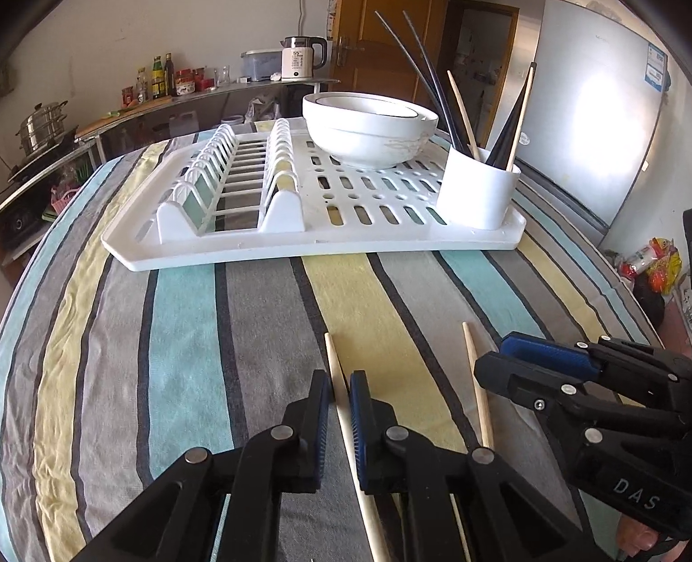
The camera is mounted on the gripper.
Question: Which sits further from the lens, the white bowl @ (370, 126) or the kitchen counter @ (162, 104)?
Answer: The kitchen counter, it's more distant.

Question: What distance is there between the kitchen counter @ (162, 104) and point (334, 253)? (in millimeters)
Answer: About 1132 mm, straight-line.

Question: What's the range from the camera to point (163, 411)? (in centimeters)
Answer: 10.2 cm, roughly.

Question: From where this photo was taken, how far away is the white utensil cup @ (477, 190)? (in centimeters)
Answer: Its depth is about 20.5 cm.

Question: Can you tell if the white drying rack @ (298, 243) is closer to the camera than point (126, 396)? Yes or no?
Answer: No.

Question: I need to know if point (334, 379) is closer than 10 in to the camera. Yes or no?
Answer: Yes.

